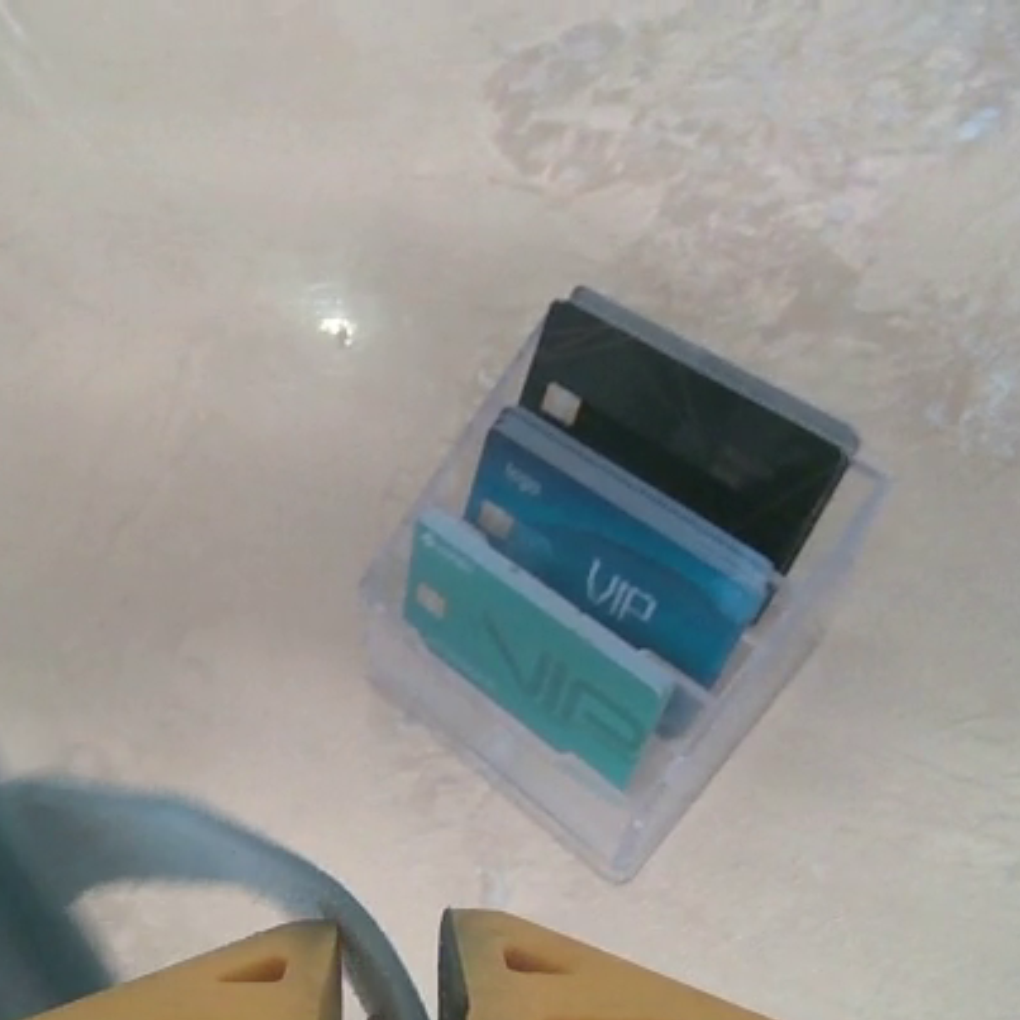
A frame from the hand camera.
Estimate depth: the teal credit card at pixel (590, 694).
26.6 cm
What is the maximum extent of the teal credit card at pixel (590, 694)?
8.6 cm
